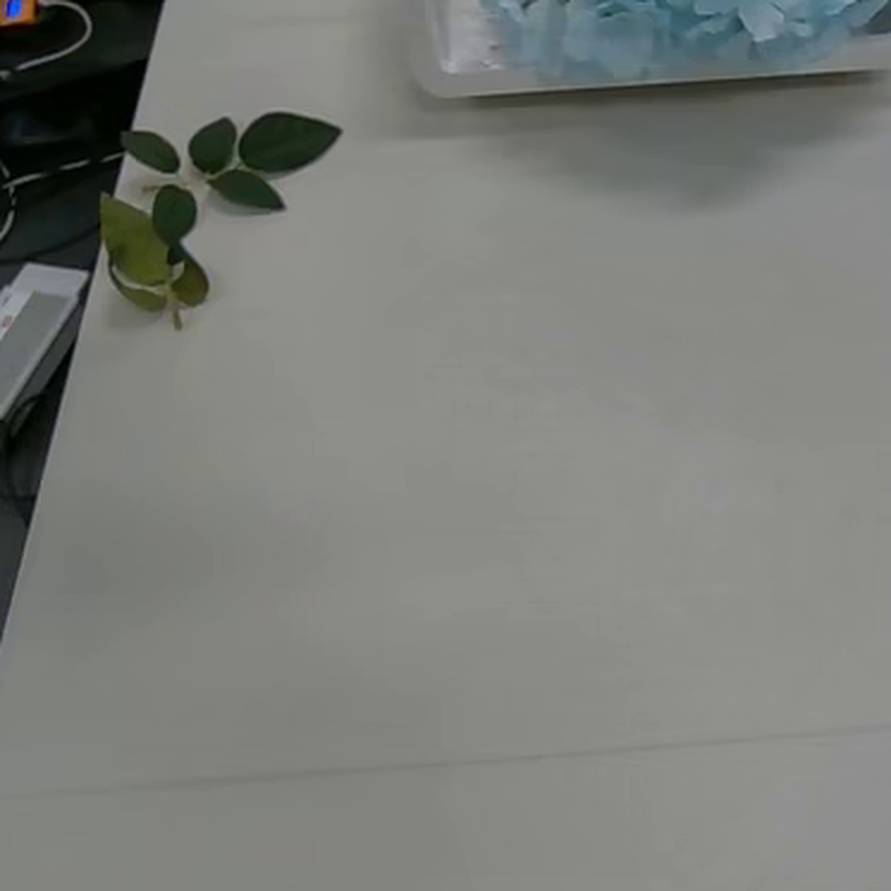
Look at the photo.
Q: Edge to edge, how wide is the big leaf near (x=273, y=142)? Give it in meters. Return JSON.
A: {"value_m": 0.067}
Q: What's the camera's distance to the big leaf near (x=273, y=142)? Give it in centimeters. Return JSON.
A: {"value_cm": 67.2}
